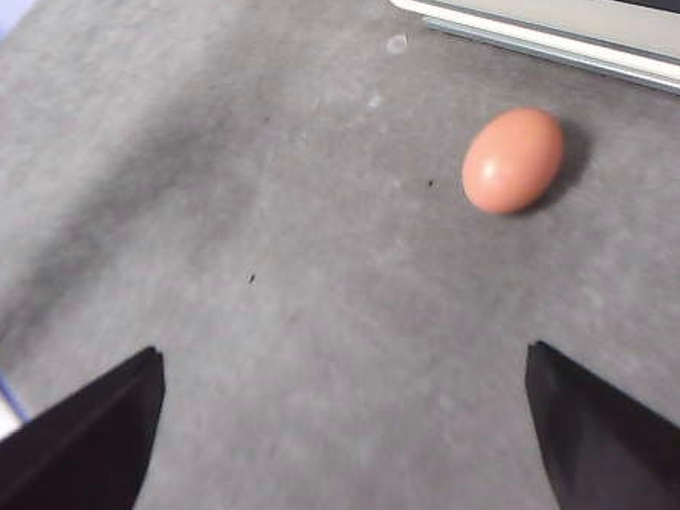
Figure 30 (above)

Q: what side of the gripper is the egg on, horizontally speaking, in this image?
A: right
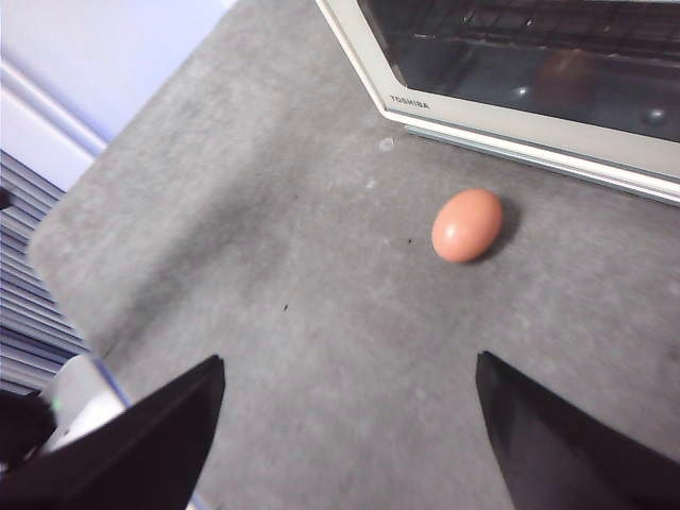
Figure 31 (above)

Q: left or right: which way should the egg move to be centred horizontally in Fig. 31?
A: left
